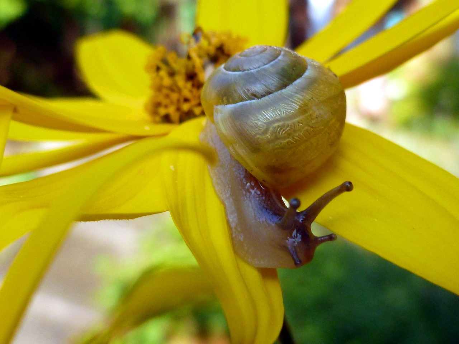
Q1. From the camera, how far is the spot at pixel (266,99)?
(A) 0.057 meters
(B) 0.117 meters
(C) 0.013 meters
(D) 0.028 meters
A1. (A)

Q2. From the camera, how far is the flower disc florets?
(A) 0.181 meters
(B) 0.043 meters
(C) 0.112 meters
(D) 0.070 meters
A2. (D)

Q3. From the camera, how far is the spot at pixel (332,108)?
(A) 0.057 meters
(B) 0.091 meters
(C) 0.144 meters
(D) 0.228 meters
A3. (A)

